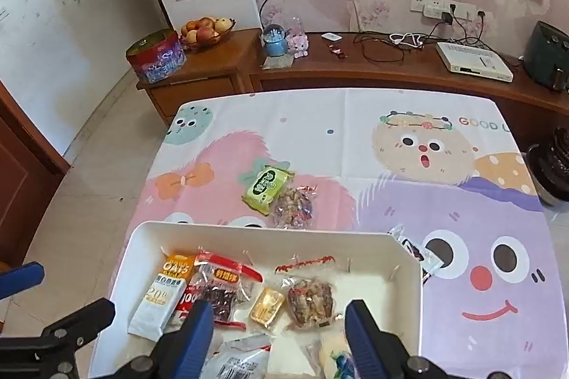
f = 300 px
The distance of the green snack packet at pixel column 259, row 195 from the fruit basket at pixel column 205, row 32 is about 1050 mm.
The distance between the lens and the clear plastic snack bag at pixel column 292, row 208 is 372 mm.
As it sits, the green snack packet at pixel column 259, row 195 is 18 mm tall.
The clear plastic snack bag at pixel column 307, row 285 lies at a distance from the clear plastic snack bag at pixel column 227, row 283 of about 96 mm.
